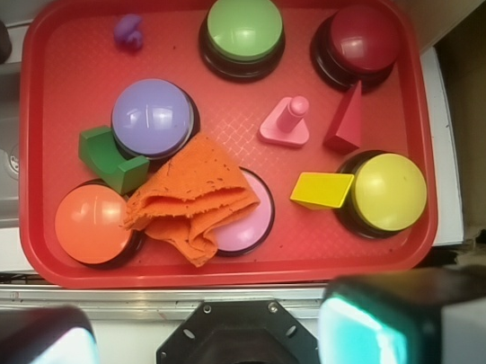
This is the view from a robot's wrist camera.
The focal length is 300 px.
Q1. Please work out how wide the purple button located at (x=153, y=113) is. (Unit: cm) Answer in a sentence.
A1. For the purple button located at (x=153, y=113), the width is 7.5 centimeters.

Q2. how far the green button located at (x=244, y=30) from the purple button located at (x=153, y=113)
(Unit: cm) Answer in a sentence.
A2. The distance separating the green button located at (x=244, y=30) and the purple button located at (x=153, y=113) is roughly 12.0 centimeters.

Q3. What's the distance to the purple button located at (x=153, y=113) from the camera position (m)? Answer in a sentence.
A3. The depth of the purple button located at (x=153, y=113) is 0.261 meters.

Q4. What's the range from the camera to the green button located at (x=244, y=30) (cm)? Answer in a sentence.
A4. The green button located at (x=244, y=30) has a depth from the camera of 27.3 centimeters.

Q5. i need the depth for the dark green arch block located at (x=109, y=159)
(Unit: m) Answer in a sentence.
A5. Along the camera's viewing axis, the dark green arch block located at (x=109, y=159) is 0.276 meters out.

